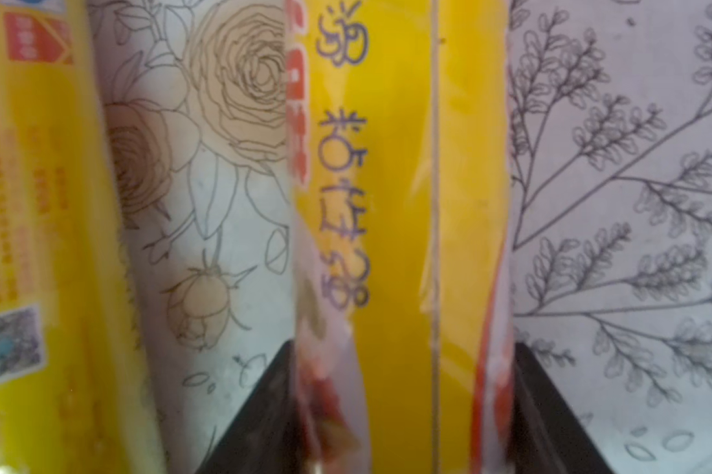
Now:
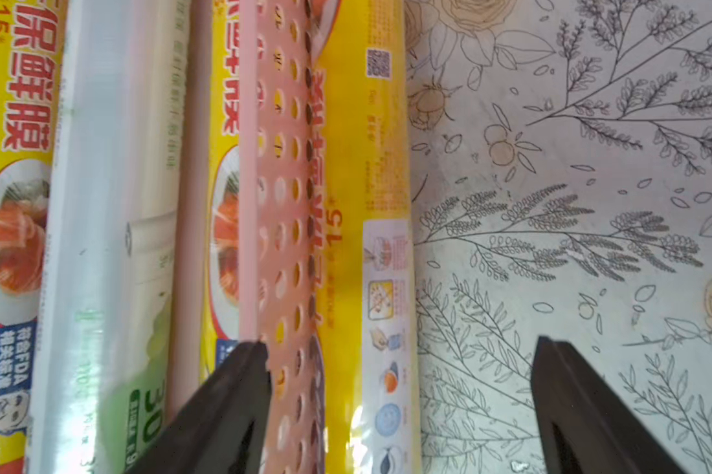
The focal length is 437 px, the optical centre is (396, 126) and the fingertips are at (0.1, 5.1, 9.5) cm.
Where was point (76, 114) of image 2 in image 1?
out of view
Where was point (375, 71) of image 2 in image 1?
out of view
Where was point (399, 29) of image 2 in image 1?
[65, 238]
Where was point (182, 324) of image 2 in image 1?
out of view
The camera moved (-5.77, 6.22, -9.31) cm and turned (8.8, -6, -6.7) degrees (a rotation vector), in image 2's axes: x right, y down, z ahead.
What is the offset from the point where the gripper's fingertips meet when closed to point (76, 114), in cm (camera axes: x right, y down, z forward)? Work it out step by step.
Same point in image 1: out of view, so can't triangulate
Estimated depth ≈ 18.5 cm
Right of the camera = (x - centre x) × depth / focal length = (76 - 396) × 18.5 / 437 = -13.5 cm
Down from the camera = (y - centre y) × depth / focal length = (114 - 126) × 18.5 / 437 = -0.5 cm
From the fingertips = (right, down, depth) - fingertips = (-13.5, -0.5, 18.5) - (0.1, 5.1, 9.5) = (-13.6, -5.6, 9.0) cm
Is that point where the fingertips would close? no
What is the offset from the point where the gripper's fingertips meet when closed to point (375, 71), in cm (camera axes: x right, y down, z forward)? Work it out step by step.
Same point in image 1: out of view, so can't triangulate
Estimated depth ≈ 17.3 cm
Right of the camera ≈ -0.9 cm
Down from the camera ≈ -2.0 cm
From the fingertips = (right, down, depth) - fingertips = (-0.9, -2.0, 17.3) - (0.1, 5.1, 9.5) = (-1.0, -7.1, 7.8) cm
Is that point where the fingertips would close? no
